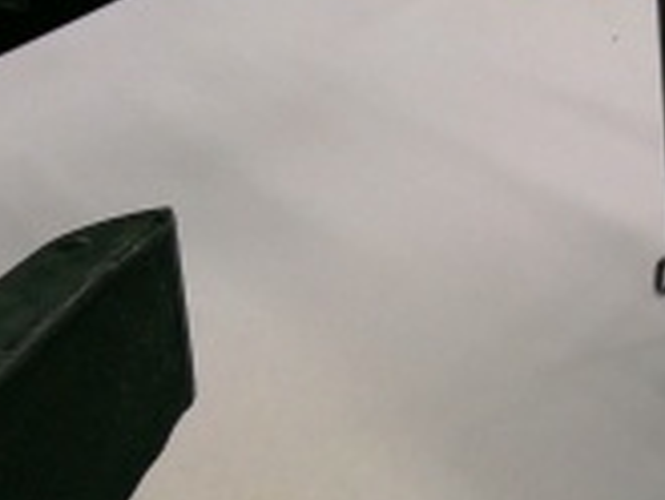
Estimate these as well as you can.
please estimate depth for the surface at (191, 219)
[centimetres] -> Roughly 44.3 centimetres.
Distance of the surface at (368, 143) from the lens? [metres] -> Estimated at 0.448 metres.
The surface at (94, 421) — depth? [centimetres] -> About 8.0 centimetres.
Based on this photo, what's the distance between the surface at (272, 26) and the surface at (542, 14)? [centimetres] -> Around 17.6 centimetres.
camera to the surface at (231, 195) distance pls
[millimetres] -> 448 millimetres from the camera.
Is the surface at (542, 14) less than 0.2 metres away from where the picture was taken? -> No.
